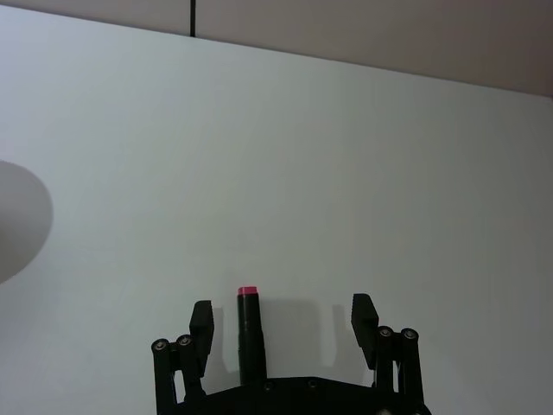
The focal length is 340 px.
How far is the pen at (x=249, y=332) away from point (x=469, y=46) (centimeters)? 34.8 cm
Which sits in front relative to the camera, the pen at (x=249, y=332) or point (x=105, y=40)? the pen at (x=249, y=332)
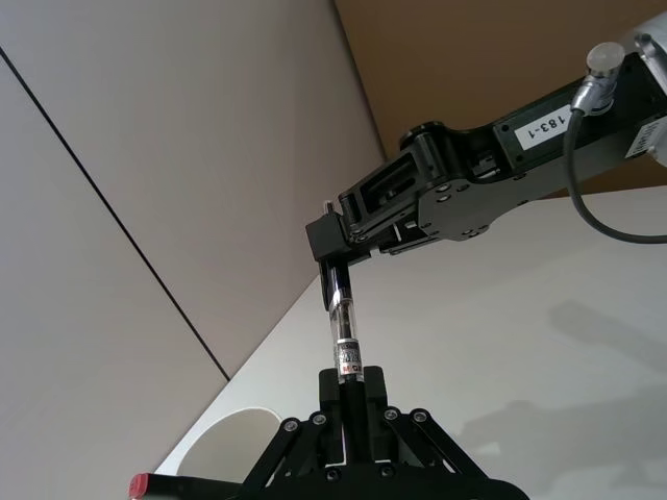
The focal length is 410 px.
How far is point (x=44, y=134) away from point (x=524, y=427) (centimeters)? 52.3 cm
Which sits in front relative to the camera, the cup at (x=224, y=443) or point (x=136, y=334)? the cup at (x=224, y=443)
